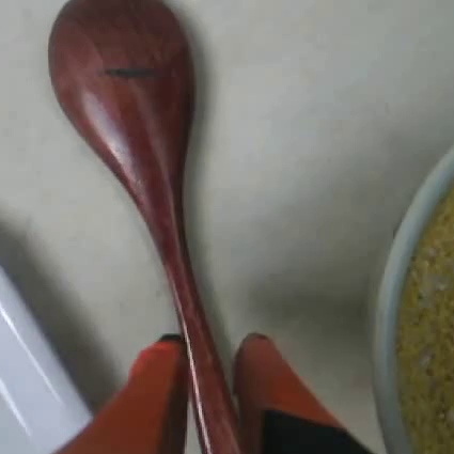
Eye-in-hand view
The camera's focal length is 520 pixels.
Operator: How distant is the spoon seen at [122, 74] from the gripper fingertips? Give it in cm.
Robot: My estimate: 8.1 centimetres.
